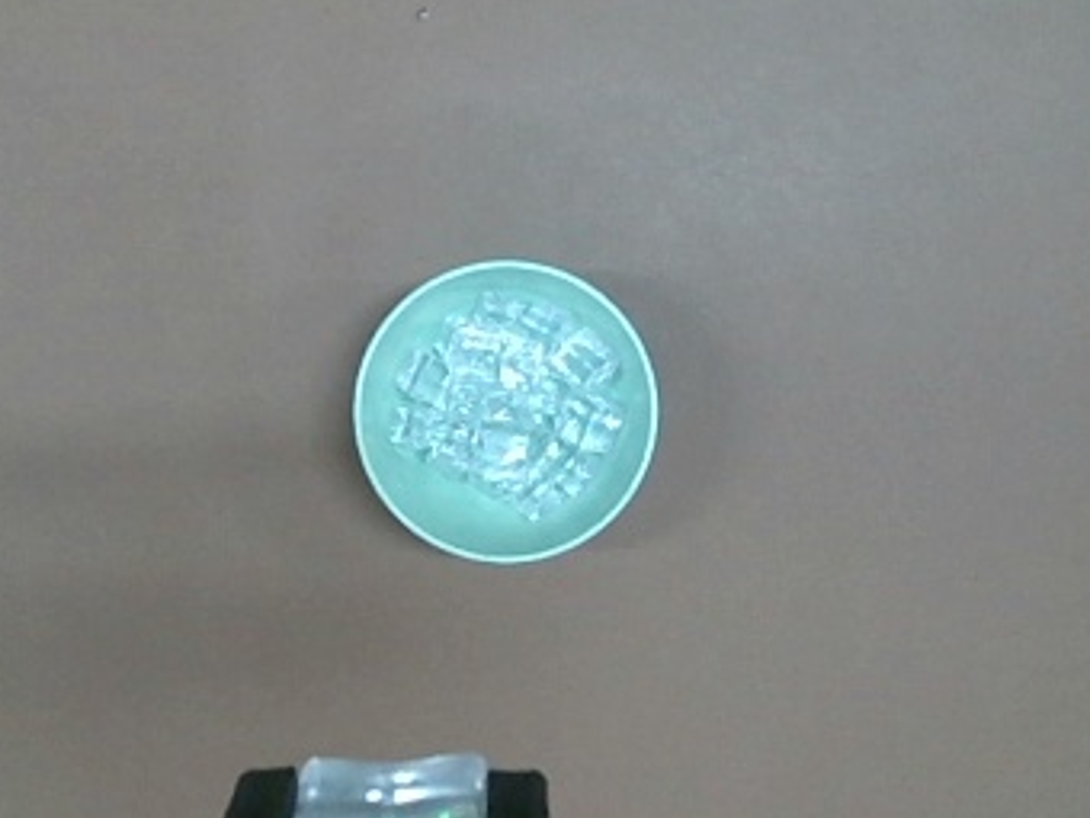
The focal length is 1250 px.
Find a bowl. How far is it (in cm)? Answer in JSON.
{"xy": [440, 508], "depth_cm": 57.6}
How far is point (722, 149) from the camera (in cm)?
58.5
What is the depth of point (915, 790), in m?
0.61
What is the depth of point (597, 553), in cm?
60.6
